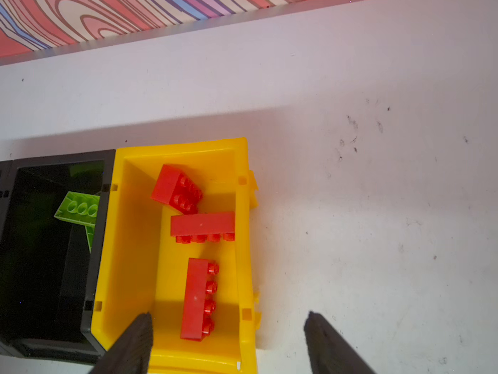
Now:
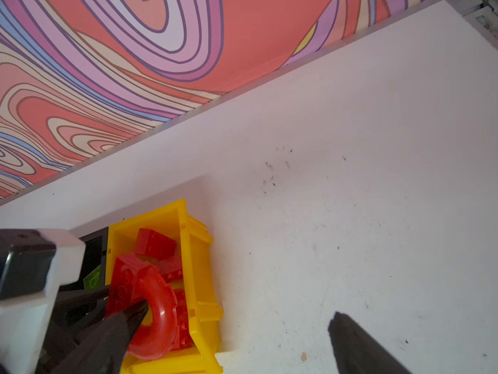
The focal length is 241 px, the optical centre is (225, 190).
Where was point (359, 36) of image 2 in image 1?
out of view
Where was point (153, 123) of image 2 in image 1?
[182, 16]
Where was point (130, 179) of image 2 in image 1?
[140, 87]
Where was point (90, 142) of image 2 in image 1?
[84, 18]
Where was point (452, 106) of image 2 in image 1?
out of view
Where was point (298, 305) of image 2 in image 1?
[365, 316]
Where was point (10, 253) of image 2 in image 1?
moved
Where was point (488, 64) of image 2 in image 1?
out of view
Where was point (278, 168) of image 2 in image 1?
[364, 128]
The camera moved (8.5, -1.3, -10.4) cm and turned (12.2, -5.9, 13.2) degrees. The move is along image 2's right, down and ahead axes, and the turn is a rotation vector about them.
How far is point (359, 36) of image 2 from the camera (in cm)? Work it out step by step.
Match in image 1: out of view, so can't triangulate
Depth ≈ 39.1 cm
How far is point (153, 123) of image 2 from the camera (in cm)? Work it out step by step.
Match in image 1: (182, 16)
Lens distortion: small, but non-square pixels can throw off triangulation
Depth ≈ 52.3 cm
